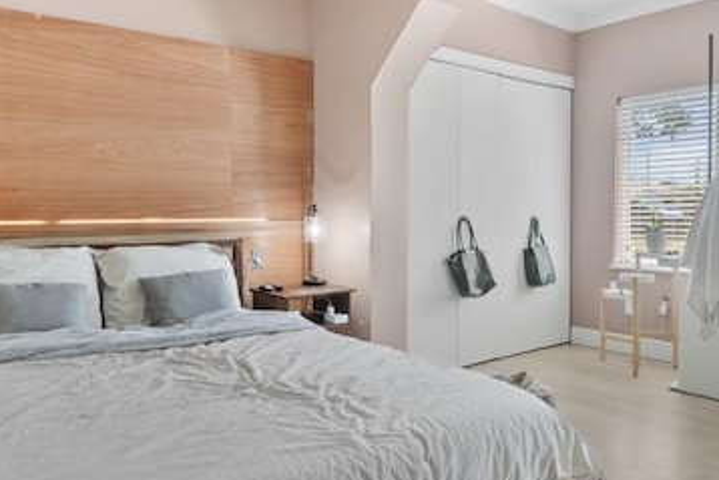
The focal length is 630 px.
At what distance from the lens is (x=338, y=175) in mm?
4126

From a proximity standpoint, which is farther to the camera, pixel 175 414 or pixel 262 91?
pixel 262 91

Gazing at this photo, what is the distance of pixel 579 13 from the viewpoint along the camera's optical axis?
5288 millimetres

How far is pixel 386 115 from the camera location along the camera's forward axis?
3.95 m

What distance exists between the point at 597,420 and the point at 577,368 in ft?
3.79

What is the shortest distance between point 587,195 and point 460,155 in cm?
148

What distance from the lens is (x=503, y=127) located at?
16.1 feet

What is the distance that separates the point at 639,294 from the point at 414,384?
11.0 feet

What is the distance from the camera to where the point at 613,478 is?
2.87 metres

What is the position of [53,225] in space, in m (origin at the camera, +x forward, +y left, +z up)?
(3.27, 1.66, 0.08)

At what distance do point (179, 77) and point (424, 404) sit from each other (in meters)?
2.66

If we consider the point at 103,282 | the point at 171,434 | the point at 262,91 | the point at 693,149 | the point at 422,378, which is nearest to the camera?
the point at 171,434

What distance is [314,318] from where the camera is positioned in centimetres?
395

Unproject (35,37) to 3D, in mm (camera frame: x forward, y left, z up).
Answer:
(3160, 1720, 1074)

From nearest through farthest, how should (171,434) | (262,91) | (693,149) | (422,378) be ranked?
(171,434) < (422,378) < (262,91) < (693,149)

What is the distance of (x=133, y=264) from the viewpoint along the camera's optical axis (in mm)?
3075

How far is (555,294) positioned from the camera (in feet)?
17.8

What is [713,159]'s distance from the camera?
4685 mm

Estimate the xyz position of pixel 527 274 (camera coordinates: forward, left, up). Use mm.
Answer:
(5076, -1311, -263)

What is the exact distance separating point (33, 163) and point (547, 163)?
12.8ft

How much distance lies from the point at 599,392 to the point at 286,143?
259cm

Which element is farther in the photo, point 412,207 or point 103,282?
point 412,207

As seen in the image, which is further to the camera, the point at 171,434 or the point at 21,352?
the point at 21,352
